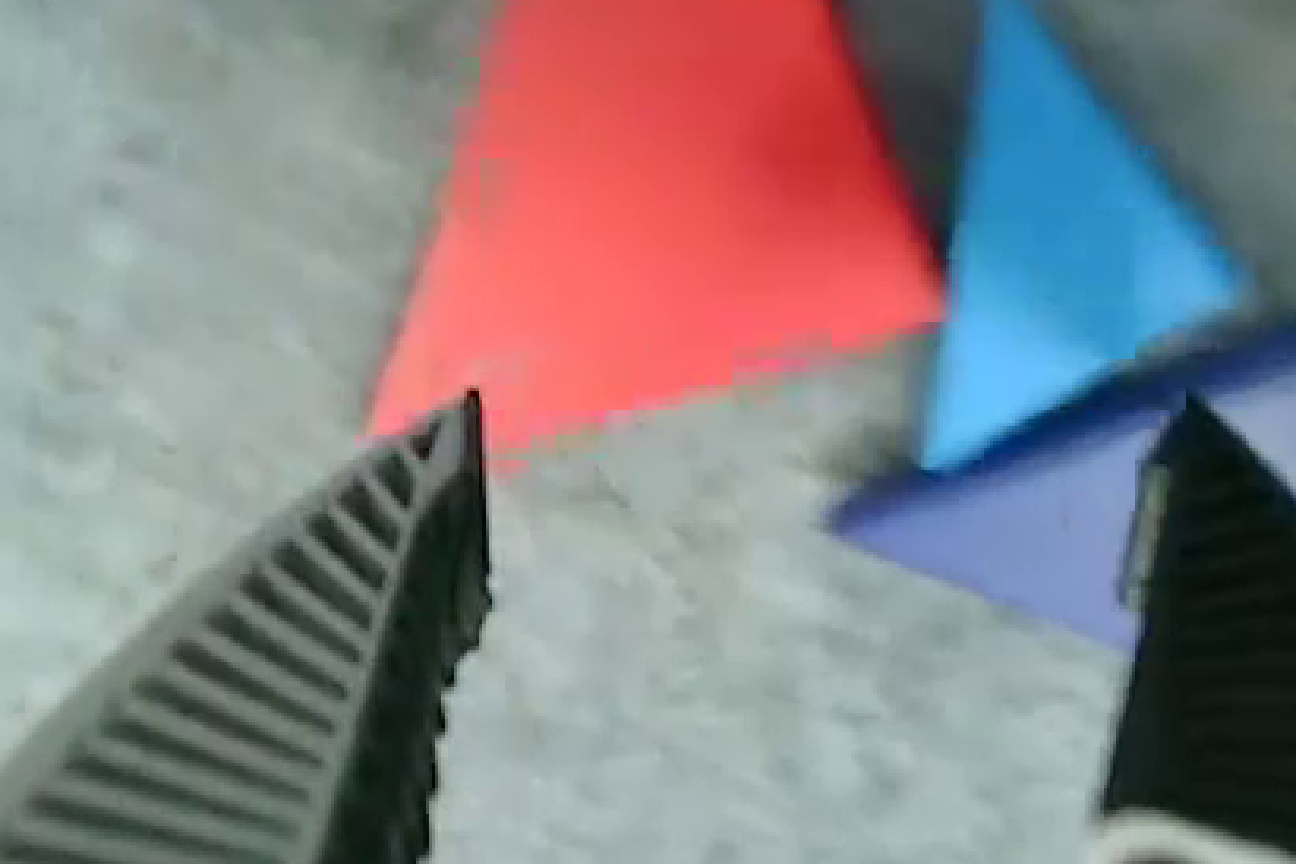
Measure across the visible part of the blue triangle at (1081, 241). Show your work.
True size ≈ 2.6 cm
Edges: (952, 223), (1236, 264)
Size in the image = √((1236 − 952)² + (264 − 223)²) = 287 px
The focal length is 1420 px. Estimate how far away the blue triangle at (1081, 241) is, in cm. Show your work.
Depth = focal length × true size ÷ size in the image = 1420 × 2.6 ÷ 287 = 12.9 cm
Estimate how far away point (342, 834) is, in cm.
8.2
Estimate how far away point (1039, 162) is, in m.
0.136
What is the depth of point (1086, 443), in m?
0.145
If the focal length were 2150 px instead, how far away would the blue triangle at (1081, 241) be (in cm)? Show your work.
Depth = focal length × true size ÷ size in the image = 2150 × 2.6 ÷ 287 = 19.5 cm
